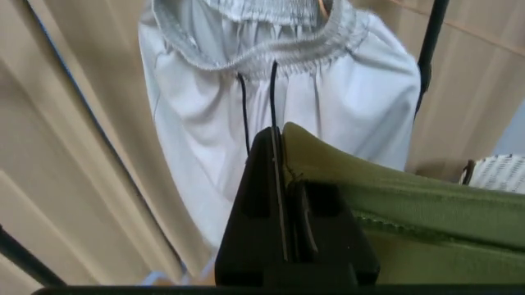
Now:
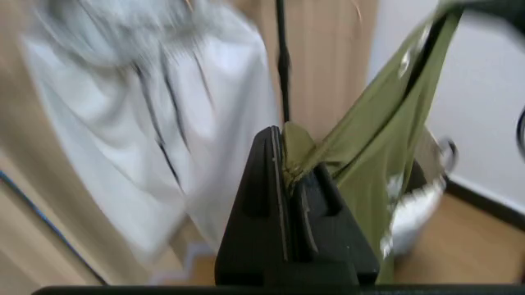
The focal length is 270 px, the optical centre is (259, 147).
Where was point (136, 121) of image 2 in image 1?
[228, 126]
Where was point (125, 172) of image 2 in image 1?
[208, 172]
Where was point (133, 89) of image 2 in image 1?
[231, 94]
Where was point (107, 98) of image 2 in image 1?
[204, 97]
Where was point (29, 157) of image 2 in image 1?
[131, 132]
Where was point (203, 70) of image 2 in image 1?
[320, 96]
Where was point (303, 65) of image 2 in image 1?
[439, 73]
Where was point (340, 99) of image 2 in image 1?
[474, 120]
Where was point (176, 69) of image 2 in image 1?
[285, 85]
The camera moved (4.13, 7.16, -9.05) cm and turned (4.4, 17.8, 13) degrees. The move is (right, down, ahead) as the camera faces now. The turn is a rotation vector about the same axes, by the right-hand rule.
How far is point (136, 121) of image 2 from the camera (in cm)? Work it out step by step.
Same point in image 1: (228, 126)
Lens distortion: small
With the camera's turn undone = (228, 126) rotated by (-4.4, -17.8, -13) degrees = (136, 164)
Disparity in y = 164 - 121 = 43 px
Pixels from centre = 164 - 147 = 17 px
Depth = (focal length * move down - pixels from centre * move ahead) / disparity = (270 * 7.16 - 17 * (-9.05)) / 43 = (1933.2 - (-153.85)) / 43 = 2087.05 / 43 = 48.5 cm
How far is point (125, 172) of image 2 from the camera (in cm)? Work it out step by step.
Same point in image 1: (208, 172)
Lens distortion: small
With the camera's turn undone = (208, 172) rotated by (-4.4, -17.8, -13) degrees = (123, 220)
Disparity in y = 220 - 172 = 48 px
Pixels from centre = 220 - 147 = 73 px
Depth = (focal length * move down - pixels from centre * move ahead) / disparity = (270 * 7.16 - 73 * (-9.05)) / 48 = (1933.2 - (-660.65)) / 48 = 2593.85 / 48 = 54.0 cm
